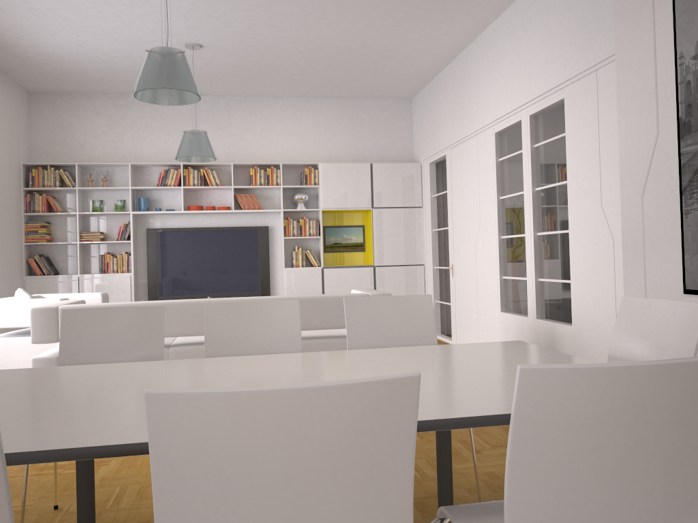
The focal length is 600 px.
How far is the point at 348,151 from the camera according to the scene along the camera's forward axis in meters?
8.94

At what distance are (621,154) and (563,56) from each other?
4.44 feet

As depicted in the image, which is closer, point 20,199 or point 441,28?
point 441,28

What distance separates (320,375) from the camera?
213 cm

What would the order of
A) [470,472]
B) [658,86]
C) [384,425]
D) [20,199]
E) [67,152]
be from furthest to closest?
[67,152] > [20,199] > [658,86] > [470,472] > [384,425]

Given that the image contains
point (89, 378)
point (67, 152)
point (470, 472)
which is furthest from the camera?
point (67, 152)

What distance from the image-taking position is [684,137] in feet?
10.9

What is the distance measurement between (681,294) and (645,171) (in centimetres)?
78

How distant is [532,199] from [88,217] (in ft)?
19.3

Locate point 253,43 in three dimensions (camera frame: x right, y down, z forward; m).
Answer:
(-1.04, -2.24, 6.57)

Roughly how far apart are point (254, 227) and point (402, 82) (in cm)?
286

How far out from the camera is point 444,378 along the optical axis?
201 centimetres

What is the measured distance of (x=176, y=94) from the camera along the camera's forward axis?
168 inches

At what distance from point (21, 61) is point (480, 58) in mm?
5199

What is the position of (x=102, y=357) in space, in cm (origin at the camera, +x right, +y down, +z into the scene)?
(-117, 52, 286)

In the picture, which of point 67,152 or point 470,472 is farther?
point 67,152

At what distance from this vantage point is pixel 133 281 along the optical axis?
802cm

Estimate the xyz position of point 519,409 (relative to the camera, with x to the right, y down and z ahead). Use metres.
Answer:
(0.32, 0.30, 1.13)

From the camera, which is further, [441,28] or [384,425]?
[441,28]

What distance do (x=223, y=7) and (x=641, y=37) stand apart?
3668 millimetres

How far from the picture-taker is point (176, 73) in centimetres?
393

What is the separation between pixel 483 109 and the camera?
255 inches

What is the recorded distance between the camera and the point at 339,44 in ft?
22.0
